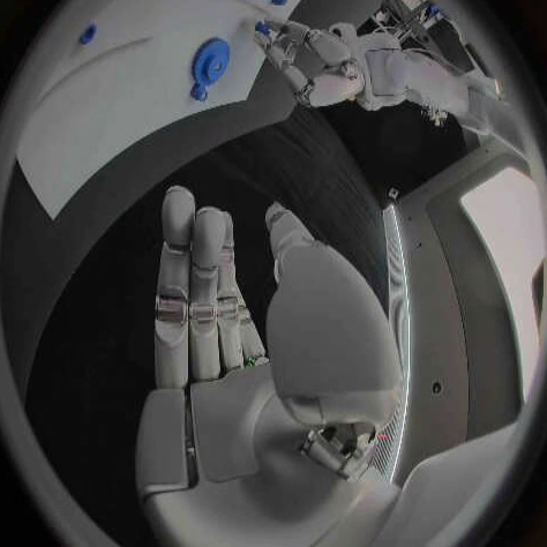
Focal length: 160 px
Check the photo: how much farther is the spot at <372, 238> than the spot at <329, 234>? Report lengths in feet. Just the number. 1.9
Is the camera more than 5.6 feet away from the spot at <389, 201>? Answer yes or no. yes
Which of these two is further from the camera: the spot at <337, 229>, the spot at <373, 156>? spot at <373, 156>
